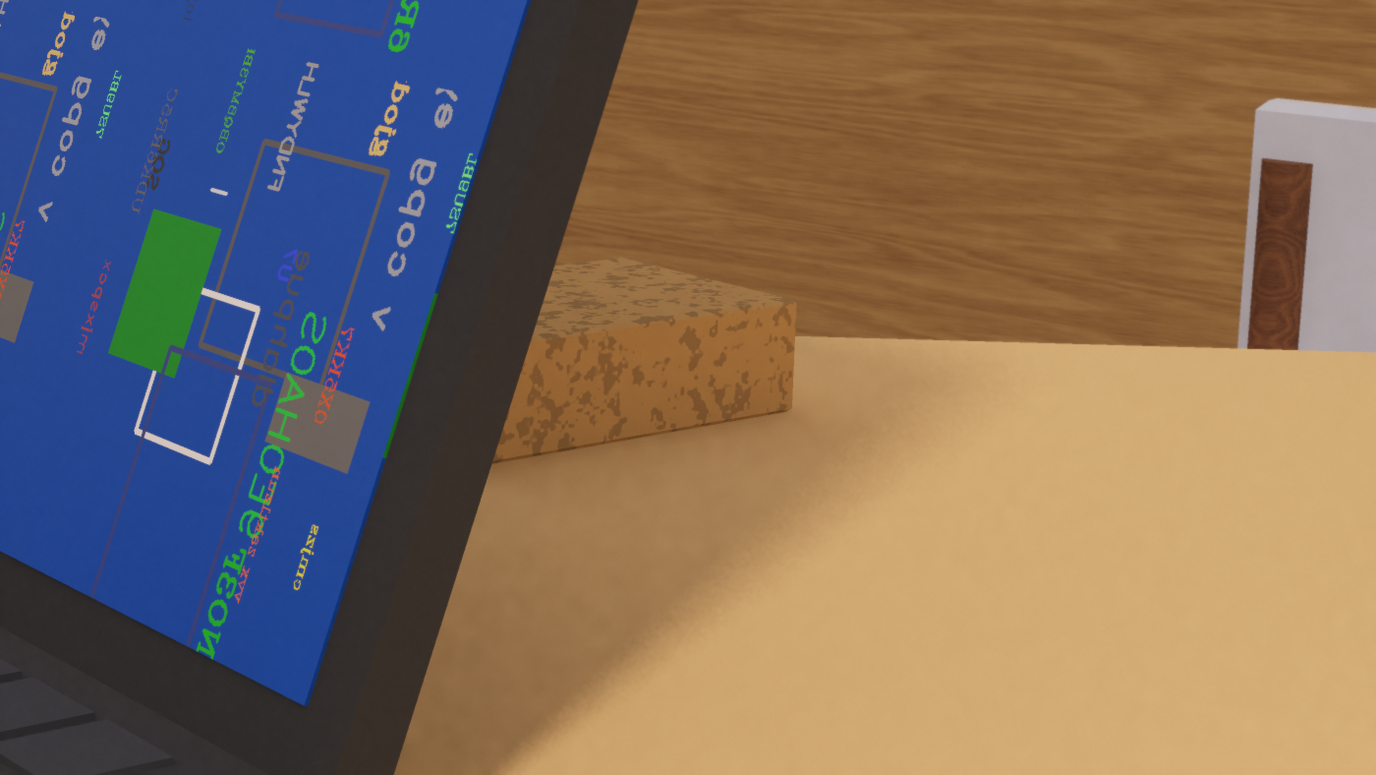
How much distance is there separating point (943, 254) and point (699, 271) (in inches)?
11.15

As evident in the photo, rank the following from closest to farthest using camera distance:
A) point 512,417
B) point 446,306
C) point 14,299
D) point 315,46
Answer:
point 446,306, point 315,46, point 14,299, point 512,417

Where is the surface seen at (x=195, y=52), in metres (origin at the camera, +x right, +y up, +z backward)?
(-0.065, 0.044, -0.396)

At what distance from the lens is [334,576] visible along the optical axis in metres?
0.347

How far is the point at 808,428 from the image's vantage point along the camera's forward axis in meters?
0.574

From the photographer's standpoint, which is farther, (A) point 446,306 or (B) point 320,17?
(B) point 320,17

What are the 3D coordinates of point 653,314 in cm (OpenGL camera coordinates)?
(-0.7, 1.4, -56.3)

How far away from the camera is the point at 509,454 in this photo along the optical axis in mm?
540

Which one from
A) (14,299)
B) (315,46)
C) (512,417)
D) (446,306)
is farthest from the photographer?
(512,417)

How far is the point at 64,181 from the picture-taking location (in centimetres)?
41.3

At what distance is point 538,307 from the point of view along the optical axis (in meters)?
0.344

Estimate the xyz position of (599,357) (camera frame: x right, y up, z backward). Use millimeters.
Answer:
(-16, 6, -550)

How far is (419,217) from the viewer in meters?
0.351

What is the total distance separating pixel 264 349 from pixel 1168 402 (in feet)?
0.920

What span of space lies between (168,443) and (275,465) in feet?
0.080

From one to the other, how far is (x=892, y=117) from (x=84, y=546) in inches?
100.62

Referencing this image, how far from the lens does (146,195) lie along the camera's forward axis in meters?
0.396

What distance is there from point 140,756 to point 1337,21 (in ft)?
7.943

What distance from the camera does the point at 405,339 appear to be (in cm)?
34.8

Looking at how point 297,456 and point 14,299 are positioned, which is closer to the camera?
point 297,456

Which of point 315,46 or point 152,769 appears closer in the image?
point 152,769

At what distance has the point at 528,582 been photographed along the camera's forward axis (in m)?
0.468

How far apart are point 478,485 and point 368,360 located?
0.021 metres
